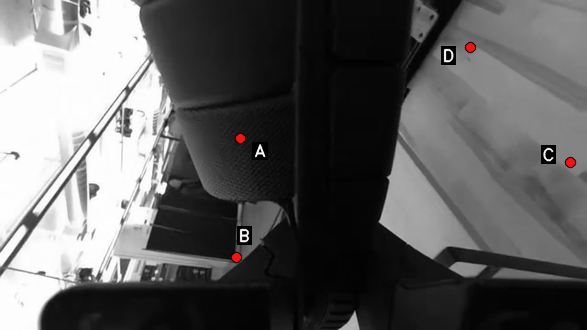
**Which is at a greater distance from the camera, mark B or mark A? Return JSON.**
{"result": "mark B"}

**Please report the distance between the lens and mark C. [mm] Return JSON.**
{"result_mm": 285}

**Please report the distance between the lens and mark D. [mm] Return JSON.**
{"result_mm": 431}

